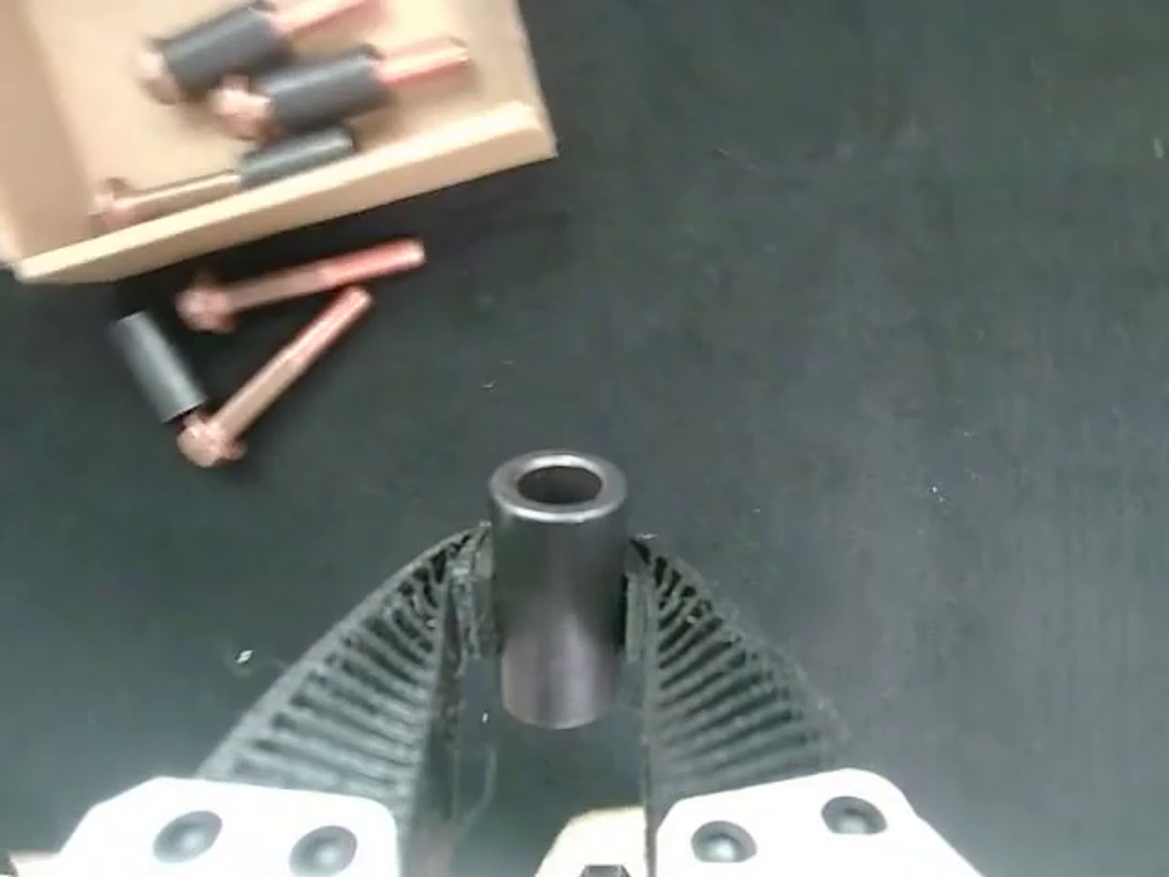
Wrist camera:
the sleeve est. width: 0.019m
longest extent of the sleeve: 0.042m
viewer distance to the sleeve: 0.115m
